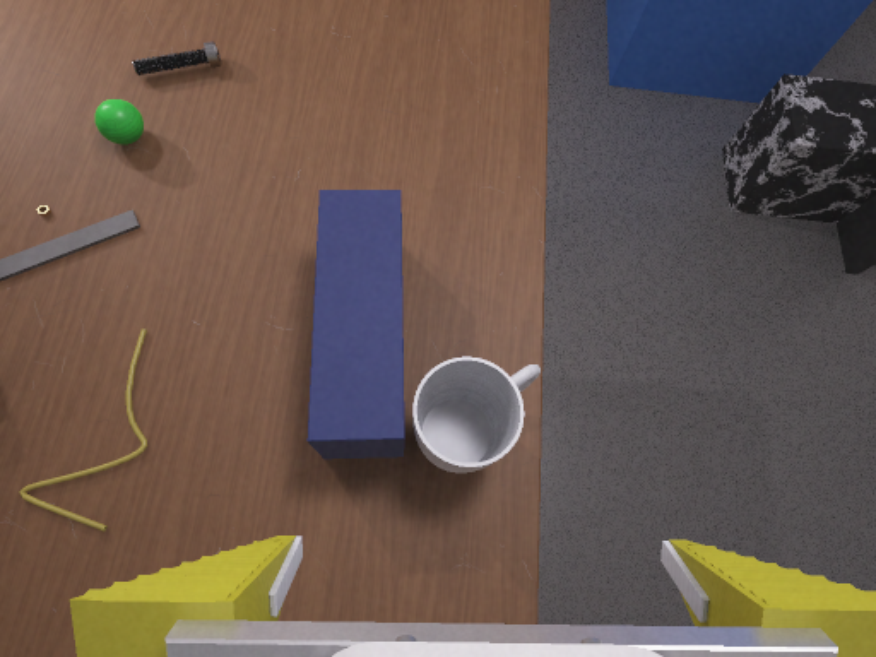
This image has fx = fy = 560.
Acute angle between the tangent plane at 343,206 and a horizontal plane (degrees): 0
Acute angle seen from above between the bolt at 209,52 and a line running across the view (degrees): 17
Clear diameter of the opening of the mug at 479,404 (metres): 0.075
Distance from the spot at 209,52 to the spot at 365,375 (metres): 0.424
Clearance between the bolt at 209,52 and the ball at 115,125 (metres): 0.051
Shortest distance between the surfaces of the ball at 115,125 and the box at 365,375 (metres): 0.225
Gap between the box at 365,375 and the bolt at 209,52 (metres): 0.251
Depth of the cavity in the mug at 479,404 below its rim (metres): 0.093
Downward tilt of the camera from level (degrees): 69
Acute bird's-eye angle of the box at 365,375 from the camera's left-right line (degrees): 88
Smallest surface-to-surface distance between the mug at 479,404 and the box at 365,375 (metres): 0.006
